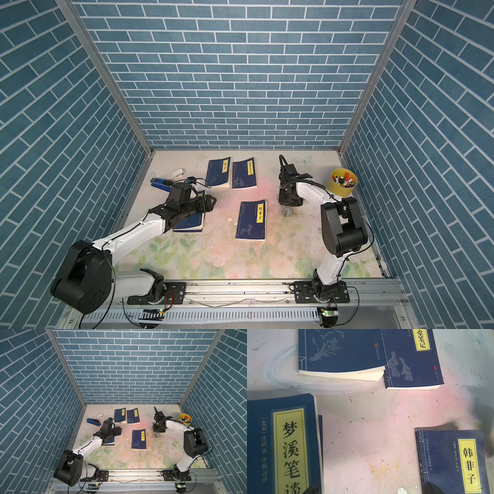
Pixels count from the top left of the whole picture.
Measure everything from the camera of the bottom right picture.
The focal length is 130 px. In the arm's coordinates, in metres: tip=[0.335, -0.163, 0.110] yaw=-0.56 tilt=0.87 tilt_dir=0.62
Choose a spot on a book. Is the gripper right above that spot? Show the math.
Book: at (443, 460)
Going straight down, the gripper lands at: (342, 472)
Error right in the image ≈ 0.173 m
Error up in the image ≈ 0.013 m
Image right, in the arm's axes = (cos(yaw), sin(yaw)) = (cos(-0.56), sin(-0.56)) = (0.847, -0.531)
Image up, in the arm's axes = (-sin(yaw), cos(yaw)) = (0.531, 0.847)
Move = error right · image right + error up · image up = 0.173 · (0.847, -0.531) + 0.013 · (0.531, 0.847) = (0.153, -0.081) m
New position = tip + move = (0.335, -0.163) + (0.153, -0.081) = (0.488, -0.244) m
Length of the move = √(0.153² + (-0.081)²) = 0.173 m
Lined up (within 0.02 m)? 0.173 ≥ 0.02, so no
